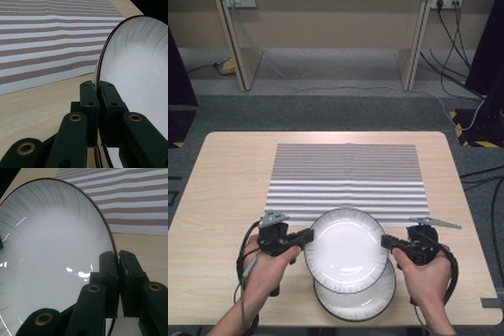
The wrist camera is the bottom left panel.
lens-to-plate at [45, 248] distance ... 18.9cm.
straight-line distance the plate at [45, 248] to the point at [69, 186] ... 7.9cm.
the point at [131, 239] depth estimate ... 21.8cm.
